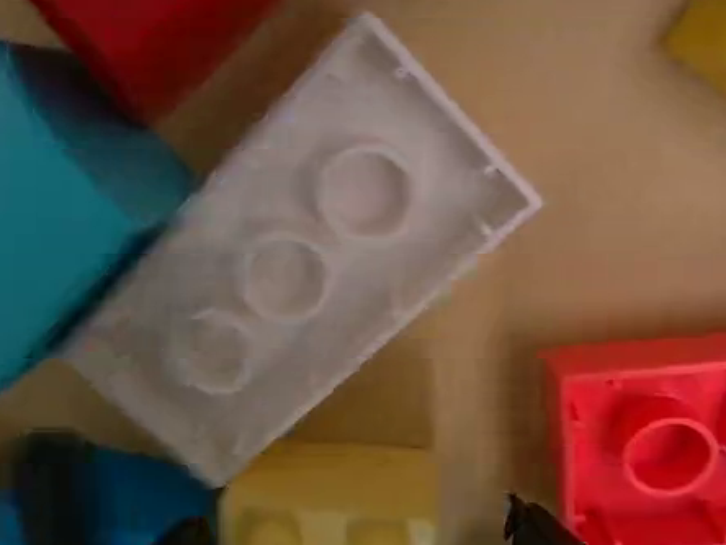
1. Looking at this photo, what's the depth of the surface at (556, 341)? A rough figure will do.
102 mm
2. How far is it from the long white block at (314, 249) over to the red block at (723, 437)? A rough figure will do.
65 mm
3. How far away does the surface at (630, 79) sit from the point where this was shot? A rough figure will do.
90 mm
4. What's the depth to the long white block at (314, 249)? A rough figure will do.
86 mm
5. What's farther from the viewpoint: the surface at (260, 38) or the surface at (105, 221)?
The surface at (260, 38)
